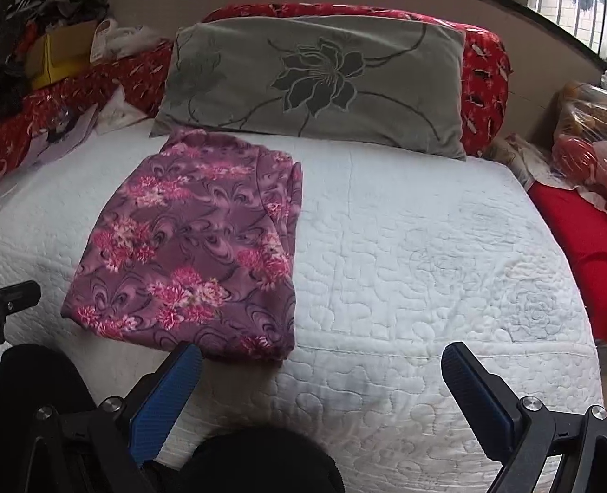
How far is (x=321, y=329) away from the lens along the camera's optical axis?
22.9cm

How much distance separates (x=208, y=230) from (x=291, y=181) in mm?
133

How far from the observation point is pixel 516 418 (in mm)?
51

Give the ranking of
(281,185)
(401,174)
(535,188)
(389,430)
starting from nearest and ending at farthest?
(389,430) → (281,185) → (401,174) → (535,188)

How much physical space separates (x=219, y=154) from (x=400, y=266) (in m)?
0.260

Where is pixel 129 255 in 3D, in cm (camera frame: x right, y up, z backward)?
(-15.9, -0.7, -22.6)

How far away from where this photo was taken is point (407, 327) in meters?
0.230

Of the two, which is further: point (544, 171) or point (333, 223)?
point (544, 171)

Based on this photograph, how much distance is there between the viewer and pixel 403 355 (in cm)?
21.3

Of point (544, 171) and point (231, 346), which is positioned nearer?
point (231, 346)

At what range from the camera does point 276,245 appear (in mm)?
243

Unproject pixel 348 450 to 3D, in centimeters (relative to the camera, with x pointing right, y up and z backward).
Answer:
(3.3, -16.1, -18.2)

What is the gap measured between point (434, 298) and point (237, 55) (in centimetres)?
53.1

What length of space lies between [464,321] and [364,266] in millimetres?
113

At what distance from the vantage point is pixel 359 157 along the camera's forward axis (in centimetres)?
44.4

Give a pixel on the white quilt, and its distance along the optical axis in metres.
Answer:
(430, 267), 0.279 metres

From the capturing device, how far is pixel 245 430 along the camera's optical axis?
0.612 ft

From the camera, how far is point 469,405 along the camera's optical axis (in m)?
0.074
